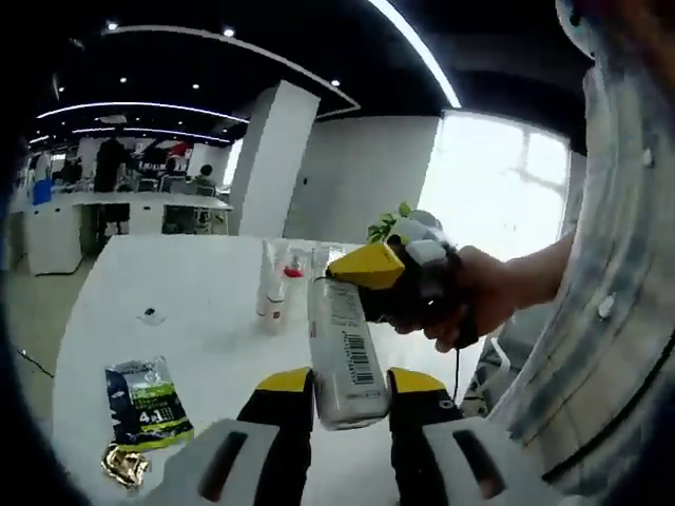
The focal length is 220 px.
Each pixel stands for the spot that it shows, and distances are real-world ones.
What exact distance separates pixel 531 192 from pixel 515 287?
2.50 metres

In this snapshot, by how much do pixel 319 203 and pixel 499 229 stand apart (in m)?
2.60

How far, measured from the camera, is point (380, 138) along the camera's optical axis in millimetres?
2741

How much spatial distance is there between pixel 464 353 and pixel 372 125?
3225 millimetres

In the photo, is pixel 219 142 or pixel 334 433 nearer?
pixel 334 433

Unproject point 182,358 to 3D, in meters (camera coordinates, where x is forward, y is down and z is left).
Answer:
(0.265, 0.148, 0.266)

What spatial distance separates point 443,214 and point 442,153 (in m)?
0.79

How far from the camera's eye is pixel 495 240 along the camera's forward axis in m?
2.04

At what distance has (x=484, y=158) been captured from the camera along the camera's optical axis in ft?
6.53

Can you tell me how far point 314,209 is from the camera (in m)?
3.47

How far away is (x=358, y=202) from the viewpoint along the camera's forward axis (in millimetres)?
3016

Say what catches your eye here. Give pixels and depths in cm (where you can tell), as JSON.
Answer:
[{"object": "dark green sachet", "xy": [148, 390]}, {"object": "white table", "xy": [222, 327], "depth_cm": 38.4}, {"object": "gold wrapper", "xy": [124, 464]}, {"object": "clear bottle", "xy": [343, 348]}]

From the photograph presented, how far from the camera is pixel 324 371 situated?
0.10 meters

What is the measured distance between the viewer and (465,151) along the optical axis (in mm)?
2121

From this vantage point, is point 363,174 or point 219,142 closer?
point 363,174

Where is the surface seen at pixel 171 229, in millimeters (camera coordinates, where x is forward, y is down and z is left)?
(2453, -548, 2548)

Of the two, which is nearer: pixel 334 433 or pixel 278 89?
pixel 334 433

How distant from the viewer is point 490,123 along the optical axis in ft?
6.04
